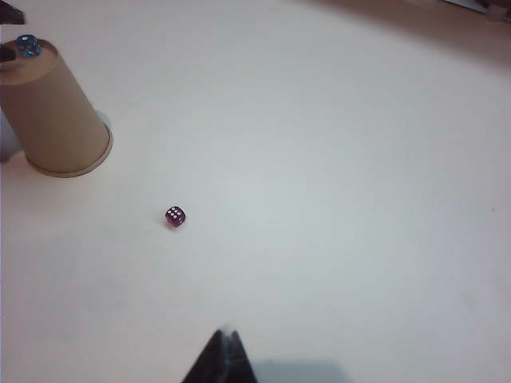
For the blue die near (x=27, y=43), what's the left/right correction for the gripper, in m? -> 0.165 meters left.
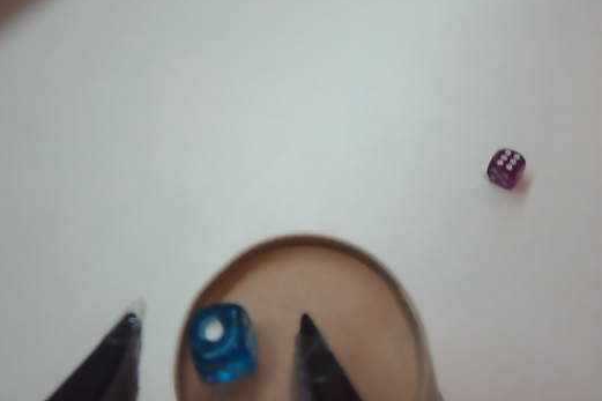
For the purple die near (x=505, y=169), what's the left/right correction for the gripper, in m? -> 0.108 meters right.
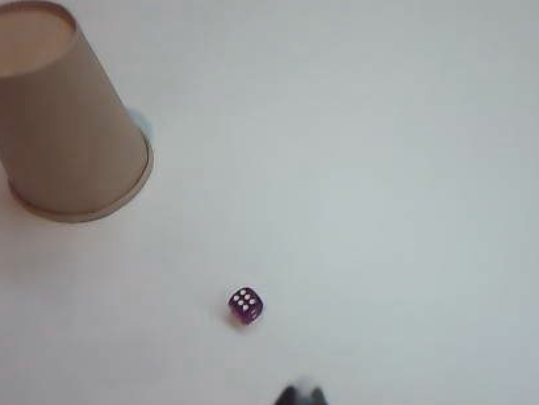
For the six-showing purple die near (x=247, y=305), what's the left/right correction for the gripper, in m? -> 0.045 meters left.
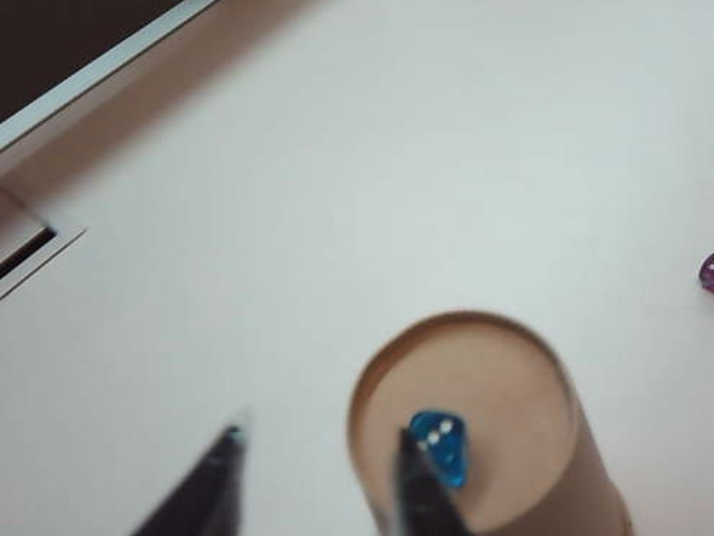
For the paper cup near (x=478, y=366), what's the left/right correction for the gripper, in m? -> 0.032 meters right.
